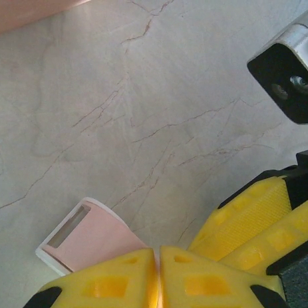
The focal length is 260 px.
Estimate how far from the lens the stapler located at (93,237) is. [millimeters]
88 millimeters.
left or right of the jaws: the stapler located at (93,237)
Left.
